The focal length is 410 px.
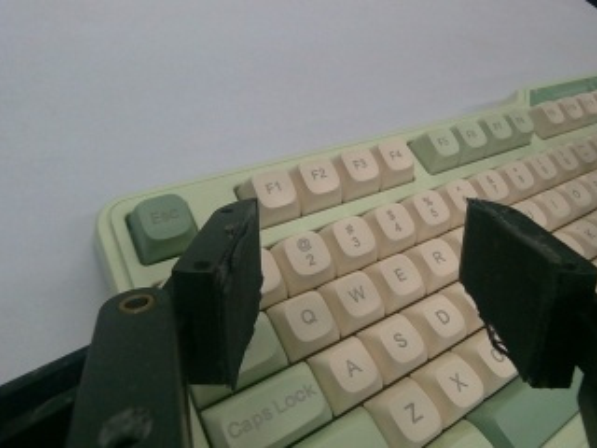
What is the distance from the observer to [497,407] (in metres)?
0.120

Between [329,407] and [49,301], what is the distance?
103 mm

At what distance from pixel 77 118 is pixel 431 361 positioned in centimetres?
18.8

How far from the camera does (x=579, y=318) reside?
67mm

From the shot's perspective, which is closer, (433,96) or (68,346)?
(68,346)

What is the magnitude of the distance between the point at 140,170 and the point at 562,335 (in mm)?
171

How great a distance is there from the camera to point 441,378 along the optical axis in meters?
0.120

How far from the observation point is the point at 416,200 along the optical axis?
0.509 ft

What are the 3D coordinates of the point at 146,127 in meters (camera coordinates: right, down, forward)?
(-0.074, -0.047, 0.202)

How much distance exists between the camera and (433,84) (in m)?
0.279

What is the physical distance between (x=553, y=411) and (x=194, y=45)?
255mm

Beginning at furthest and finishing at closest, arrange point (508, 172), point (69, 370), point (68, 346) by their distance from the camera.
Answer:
1. point (508, 172)
2. point (68, 346)
3. point (69, 370)

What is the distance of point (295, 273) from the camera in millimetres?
128

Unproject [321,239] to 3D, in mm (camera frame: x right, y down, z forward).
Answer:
(8, 5, 136)

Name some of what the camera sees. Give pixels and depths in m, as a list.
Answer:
- keyboard [411,215]: 0.155 m

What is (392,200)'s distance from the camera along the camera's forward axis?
0.530ft

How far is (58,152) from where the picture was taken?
18.3cm

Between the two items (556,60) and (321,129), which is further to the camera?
(556,60)
